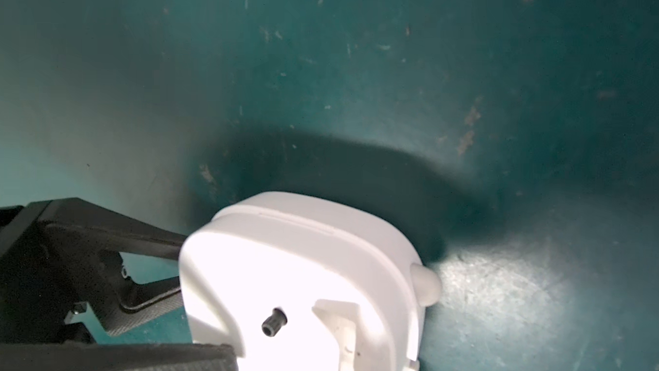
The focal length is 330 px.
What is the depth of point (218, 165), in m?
0.156
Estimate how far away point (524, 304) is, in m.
0.116
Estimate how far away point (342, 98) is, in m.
0.118
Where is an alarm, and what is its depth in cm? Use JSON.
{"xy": [299, 269], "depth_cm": 9.9}
